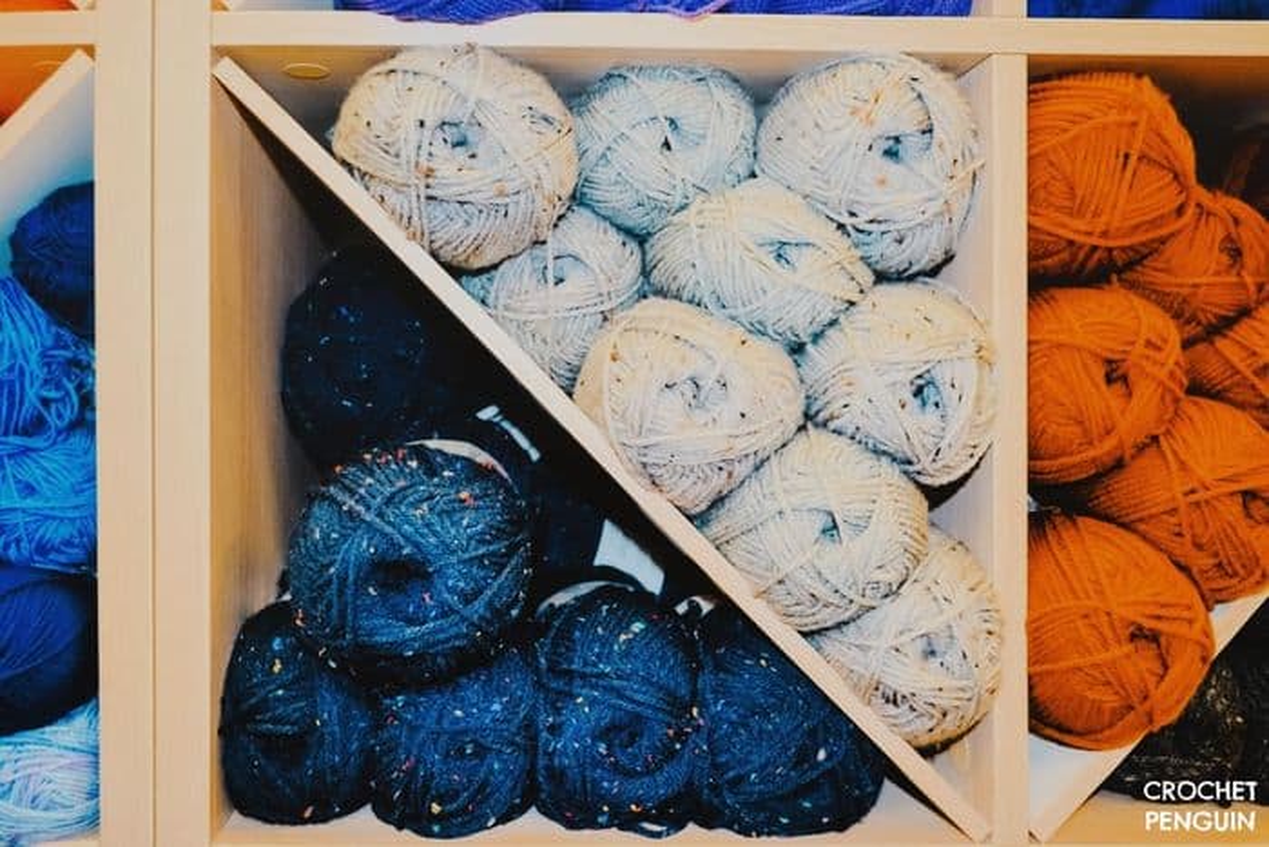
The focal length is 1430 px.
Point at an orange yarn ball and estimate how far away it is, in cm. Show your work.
Location: (1108, 633)
Edges: (1083, 517), (1130, 742)
Size in the image = sqrt((1130 - 1083)^2 + (742 - 517)^2) = 230 px
Actual size ≈ 10.6 cm
Depth = focal length * actual size / size in the image = 1430 * 10.6 / 230 = 65.9 cm
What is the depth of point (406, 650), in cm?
61.9
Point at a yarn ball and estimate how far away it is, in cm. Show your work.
Location: (617, 715)
Edges: (611, 586), (622, 827)
Size in the image = sqrt((622 - 611)^2 + (827 - 586)^2) = 241 px
Actual size ≈ 10.9 cm
Depth = focal length * actual size / size in the image = 1430 * 10.9 / 241 = 64.7 cm
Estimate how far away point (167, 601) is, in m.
0.635
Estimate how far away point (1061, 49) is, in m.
0.642
